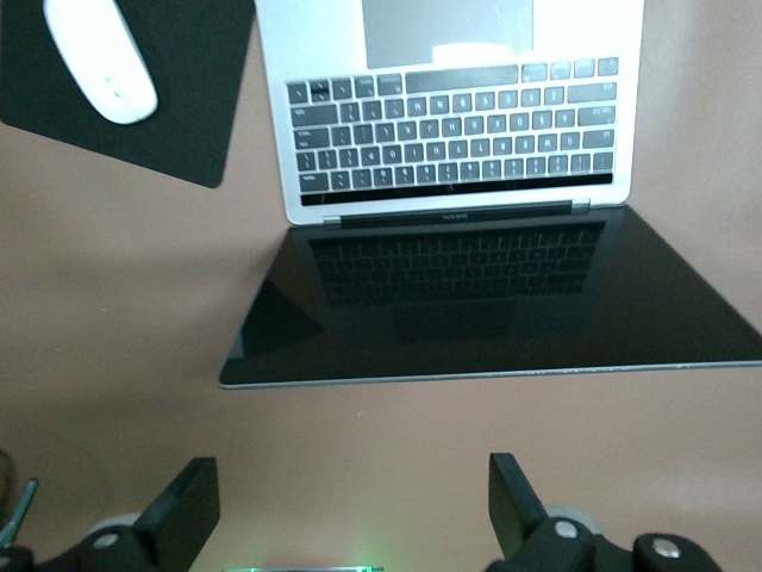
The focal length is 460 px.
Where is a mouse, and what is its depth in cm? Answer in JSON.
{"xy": [91, 32], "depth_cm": 36.7}
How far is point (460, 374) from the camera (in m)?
0.241
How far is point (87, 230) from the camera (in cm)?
44.0
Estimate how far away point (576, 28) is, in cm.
36.3
